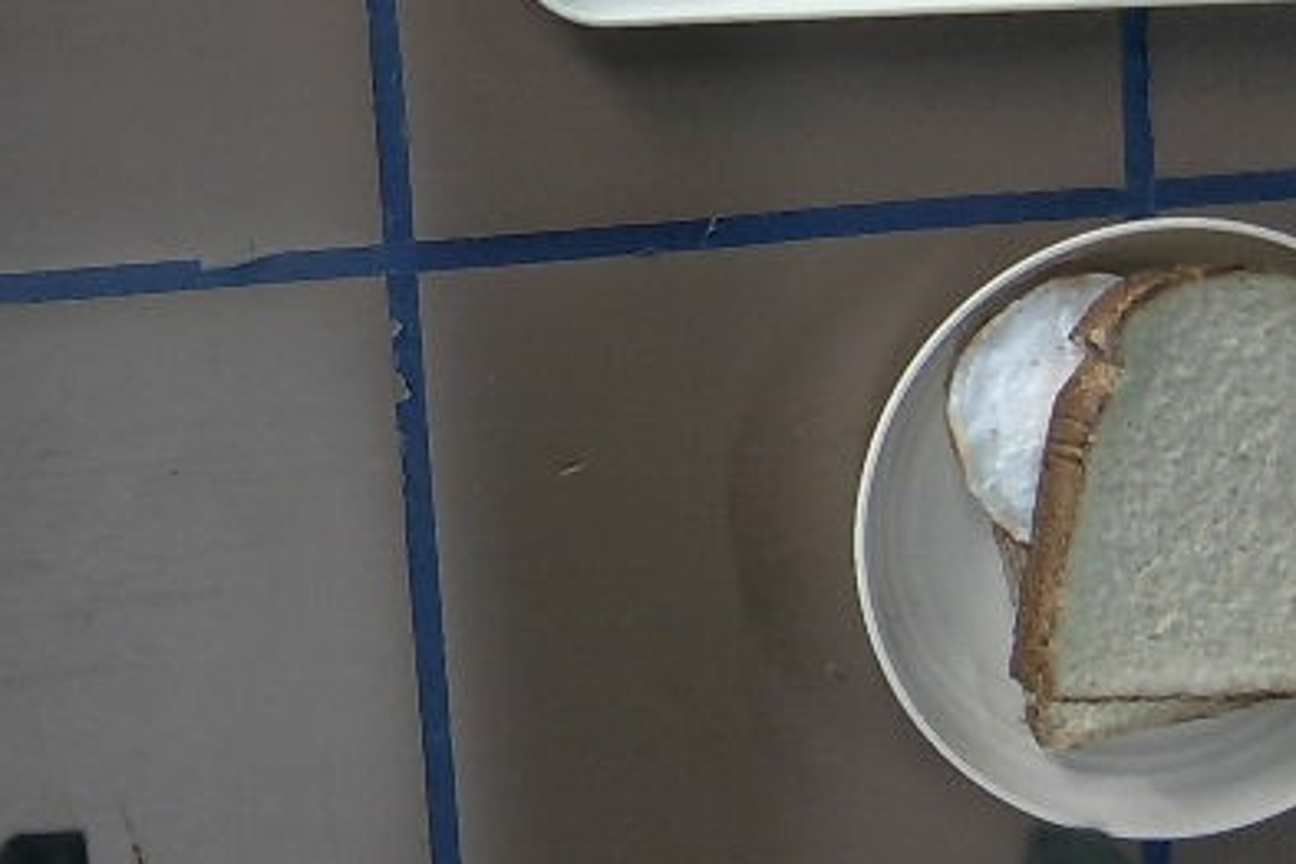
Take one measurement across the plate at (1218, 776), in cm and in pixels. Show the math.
Physical span ≈ 20.0 cm
Edges: (1162, 219), (1162, 835)
Apparent span = 835 - 219 = 616 px
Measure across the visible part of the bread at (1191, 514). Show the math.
Physical span ≈ 13.3 cm
Edges: (1181, 696), (1206, 268)
Apparent span = √((1206 - 1181)² + (696 - 268)²) = 429 px
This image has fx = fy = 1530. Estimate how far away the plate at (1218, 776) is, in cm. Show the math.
Depth = focal length · physical span / apparent span = 1530 · 20.0 / 616 = 49.7 cm
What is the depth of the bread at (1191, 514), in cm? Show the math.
Depth = focal length · physical span / apparent span = 1530 · 13.3 / 429 = 47.4 cm
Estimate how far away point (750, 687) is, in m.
0.510
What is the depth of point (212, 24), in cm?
48.5
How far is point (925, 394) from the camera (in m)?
0.482
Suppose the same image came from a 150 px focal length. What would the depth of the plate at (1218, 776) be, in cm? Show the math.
Depth = focal length · physical span / apparent span = 150 · 20.0 / 616 = 4.9 cm
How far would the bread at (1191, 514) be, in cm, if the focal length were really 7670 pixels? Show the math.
Depth = focal length · physical span / apparent span = 7670 · 13.3 / 429 = 237.8 cm
